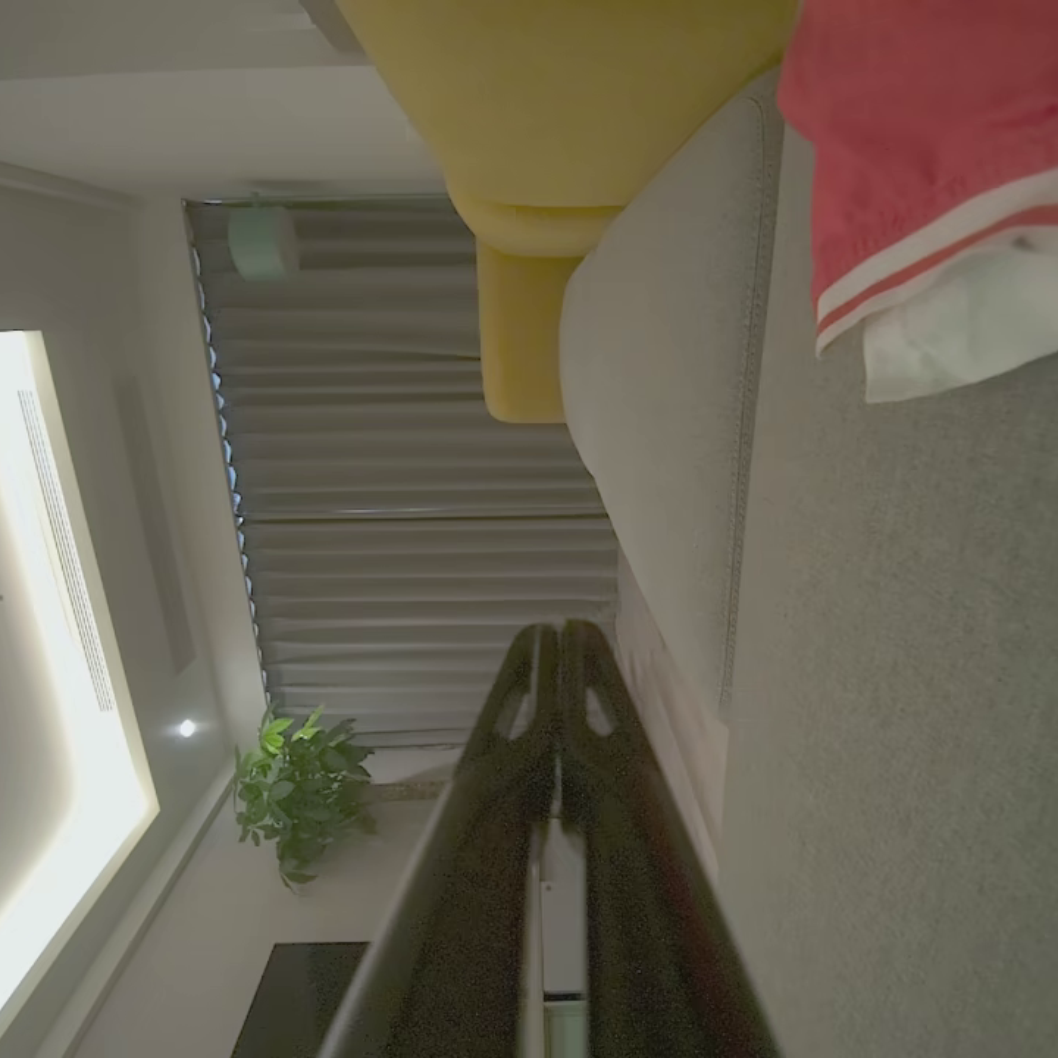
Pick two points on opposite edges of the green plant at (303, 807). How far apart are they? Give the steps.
True span ≈ 72.8 cm
Edges: (300, 725), (306, 881)
Span in pixels = √((306 - 300)² + (881 - 725)²) = 156 px
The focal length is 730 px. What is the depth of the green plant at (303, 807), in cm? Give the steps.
Depth = focal length · true span / span in pixels = 730 · 72.8 / 156 = 340.7 cm
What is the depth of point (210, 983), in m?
2.846
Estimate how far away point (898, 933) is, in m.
0.229
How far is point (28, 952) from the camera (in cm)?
277.1
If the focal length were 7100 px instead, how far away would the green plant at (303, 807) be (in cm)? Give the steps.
Depth = focal length · true span / span in pixels = 7100 · 72.8 / 156 = 3313.3 cm
